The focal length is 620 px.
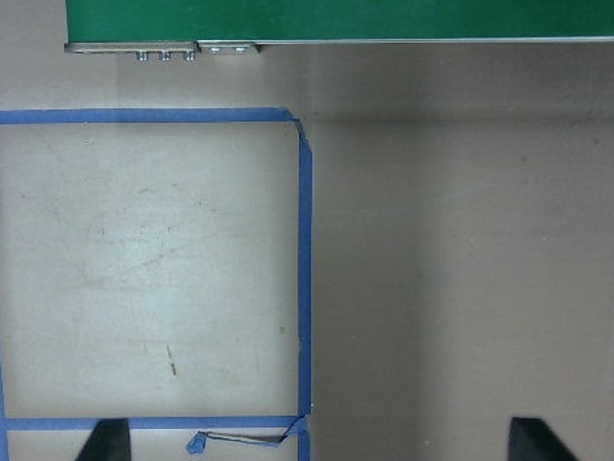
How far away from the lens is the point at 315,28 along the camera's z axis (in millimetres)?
367

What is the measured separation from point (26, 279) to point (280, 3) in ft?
0.917

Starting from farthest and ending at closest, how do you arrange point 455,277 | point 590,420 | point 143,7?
point 590,420
point 455,277
point 143,7

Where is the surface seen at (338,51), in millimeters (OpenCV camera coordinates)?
(22, -128, 439)

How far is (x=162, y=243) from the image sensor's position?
461mm

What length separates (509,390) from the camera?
50.0 centimetres

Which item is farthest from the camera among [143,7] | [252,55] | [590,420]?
[590,420]

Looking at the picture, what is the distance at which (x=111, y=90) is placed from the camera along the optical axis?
0.435m

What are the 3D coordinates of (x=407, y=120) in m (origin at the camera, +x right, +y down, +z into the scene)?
(0.073, -0.080, 0.452)

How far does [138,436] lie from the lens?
1.612 ft

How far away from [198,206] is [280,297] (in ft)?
0.307

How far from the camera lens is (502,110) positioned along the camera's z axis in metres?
0.454

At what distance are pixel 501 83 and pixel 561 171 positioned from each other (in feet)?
0.263

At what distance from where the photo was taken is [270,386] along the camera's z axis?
19.23 inches

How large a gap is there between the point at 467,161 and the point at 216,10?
213 mm

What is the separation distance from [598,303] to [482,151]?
151 millimetres

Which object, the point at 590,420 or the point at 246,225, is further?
the point at 590,420

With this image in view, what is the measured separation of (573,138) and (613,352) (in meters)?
0.172

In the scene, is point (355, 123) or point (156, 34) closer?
point (156, 34)

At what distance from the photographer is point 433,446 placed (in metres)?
0.506

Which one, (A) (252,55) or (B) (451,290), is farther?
(B) (451,290)

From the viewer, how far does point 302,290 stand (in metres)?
0.474

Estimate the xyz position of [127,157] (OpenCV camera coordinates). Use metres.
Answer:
(-0.131, -0.054, 0.446)
